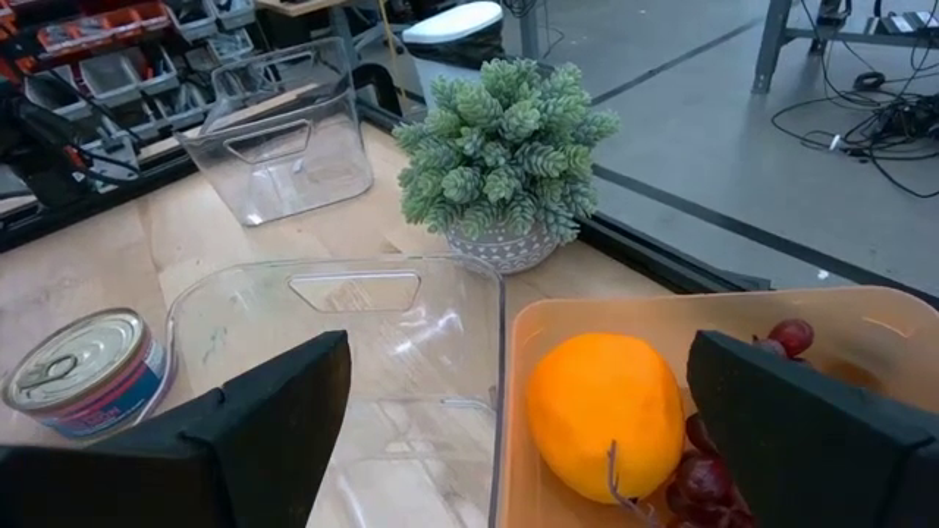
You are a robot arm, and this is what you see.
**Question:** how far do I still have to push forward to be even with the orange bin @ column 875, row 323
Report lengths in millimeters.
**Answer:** 102 millimeters

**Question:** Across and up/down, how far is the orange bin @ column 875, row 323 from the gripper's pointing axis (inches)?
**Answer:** 7.0 inches to the right; 1.8 inches down

